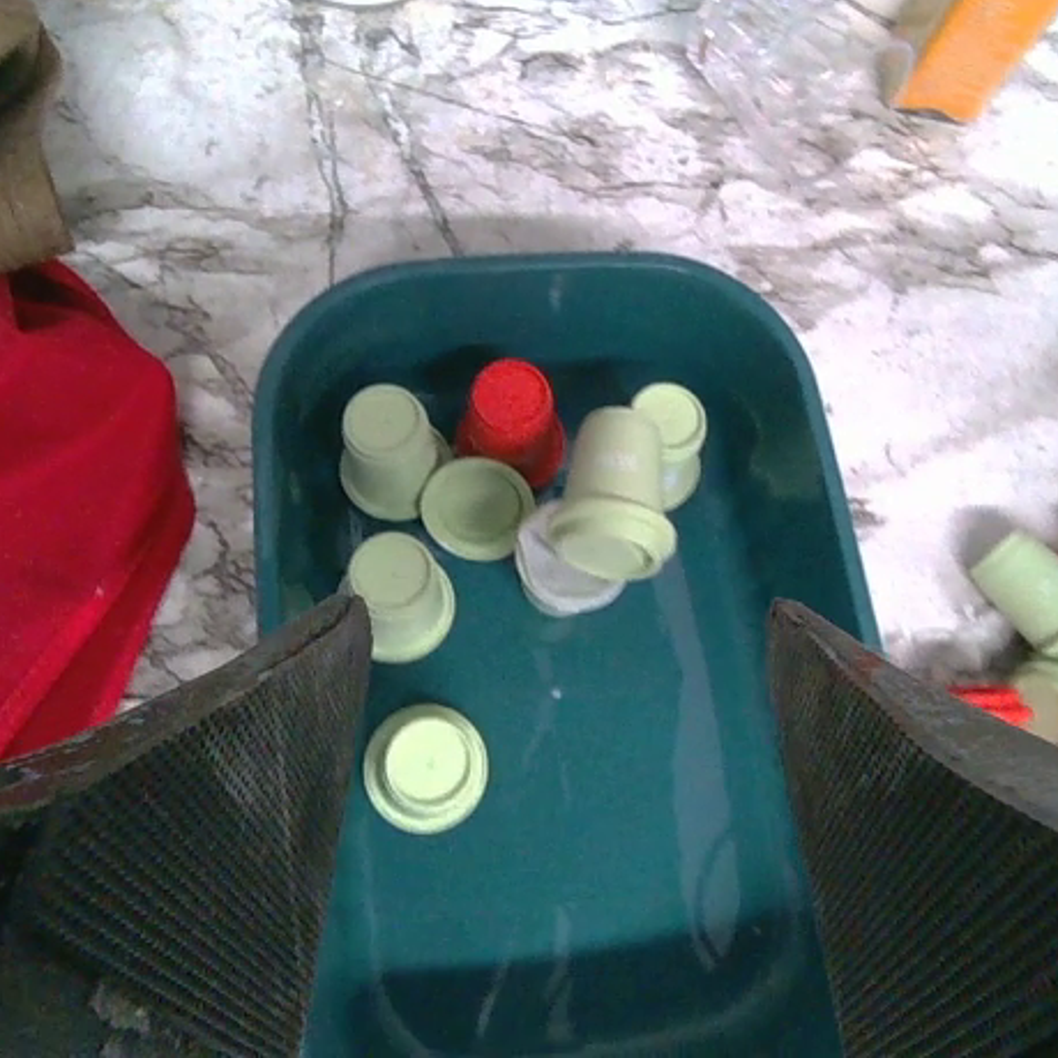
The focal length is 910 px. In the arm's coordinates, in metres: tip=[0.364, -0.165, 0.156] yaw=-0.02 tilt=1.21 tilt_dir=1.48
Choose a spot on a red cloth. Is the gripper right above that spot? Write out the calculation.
Red cloth: pixel (14, 517)
Spot straight below the gripper: (478, 712)
Error right in the picture ≈ -0.144 m
Error up in the picture ≈ 0.055 m
Picture right, in the arm's axes = (cos(yaw), sin(yaw)) = (cos(-0.02), sin(-0.02)) = (1.000, -0.020)
Picture up, in the arm's axes = (-sin(yaw), cos(yaw)) = (0.020, 1.000)
Move = error right * picture right + error up * picture up = -0.144 * (1.000, -0.020) + 0.055 * (0.020, 1.000) = (-0.143, 0.058) m
Target = tip + move = (0.364, -0.165) + (-0.143, 0.058) = (0.221, -0.107) m
Length of the move = sqrt((-0.143)^2 + 0.058^2) = 0.154 m
Lined up (within 0.02 m)? 0.154 >= 0.02, so no
